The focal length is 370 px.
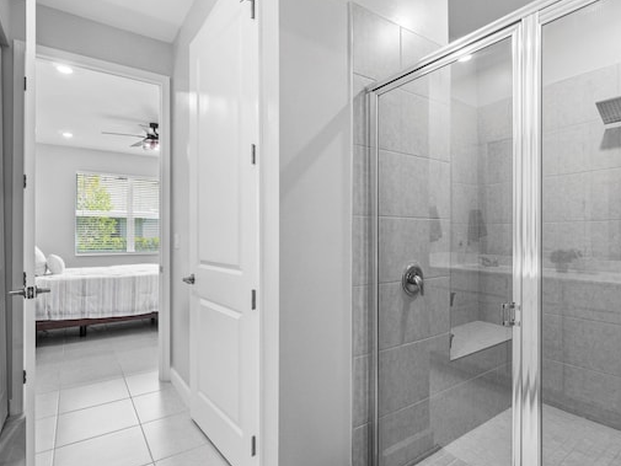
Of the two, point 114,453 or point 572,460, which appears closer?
point 572,460

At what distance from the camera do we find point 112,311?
14.3ft

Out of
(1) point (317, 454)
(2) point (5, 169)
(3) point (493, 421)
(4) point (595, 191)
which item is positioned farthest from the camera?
(2) point (5, 169)

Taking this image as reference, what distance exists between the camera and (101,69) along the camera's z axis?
2705mm

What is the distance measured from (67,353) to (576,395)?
4.20 m

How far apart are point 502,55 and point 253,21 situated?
3.34 feet

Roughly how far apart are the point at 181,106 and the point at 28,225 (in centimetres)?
149

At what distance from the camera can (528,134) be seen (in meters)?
1.16

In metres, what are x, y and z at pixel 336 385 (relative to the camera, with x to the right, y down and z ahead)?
(0.11, 0.67, 1.59)

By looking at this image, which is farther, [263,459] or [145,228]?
[145,228]

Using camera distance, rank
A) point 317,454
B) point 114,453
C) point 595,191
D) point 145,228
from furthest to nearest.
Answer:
1. point 145,228
2. point 114,453
3. point 317,454
4. point 595,191

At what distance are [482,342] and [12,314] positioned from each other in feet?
8.97

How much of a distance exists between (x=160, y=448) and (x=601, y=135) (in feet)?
7.90

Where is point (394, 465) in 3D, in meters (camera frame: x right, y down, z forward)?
(0.38, 1.04, 1.63)

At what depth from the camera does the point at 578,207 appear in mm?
1064

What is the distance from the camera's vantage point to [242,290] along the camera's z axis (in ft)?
5.53

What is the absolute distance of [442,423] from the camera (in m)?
1.47

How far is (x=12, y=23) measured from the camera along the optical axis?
2.39 meters

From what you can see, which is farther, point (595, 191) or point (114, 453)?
point (114, 453)

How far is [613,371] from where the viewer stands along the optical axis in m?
1.02

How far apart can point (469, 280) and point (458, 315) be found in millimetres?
152

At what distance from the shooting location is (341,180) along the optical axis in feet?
5.33

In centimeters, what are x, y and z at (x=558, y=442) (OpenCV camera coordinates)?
(75, 63, 110)
